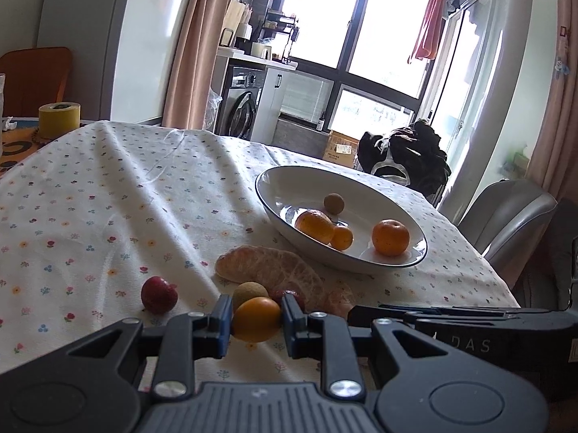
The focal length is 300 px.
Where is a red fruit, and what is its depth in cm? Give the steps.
Position in the image: (158, 295)
Edge pixels: (141, 287), (175, 306)
Apparent size = √((175 − 141)² + (306 − 287)²) = 39 px
Real size ≈ 2.5 cm
Depth = focal length × real size / apparent size = 300 × 2.5 / 39 = 19.2 cm
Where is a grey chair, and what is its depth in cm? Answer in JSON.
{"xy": [503, 216], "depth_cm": 91.4}
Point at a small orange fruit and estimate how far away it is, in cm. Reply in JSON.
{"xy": [255, 319], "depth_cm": 12.6}
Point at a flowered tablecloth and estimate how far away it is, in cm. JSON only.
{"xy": [80, 211], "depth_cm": 25.8}
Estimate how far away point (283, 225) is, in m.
0.266
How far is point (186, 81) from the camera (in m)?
1.134
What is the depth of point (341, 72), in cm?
247.3
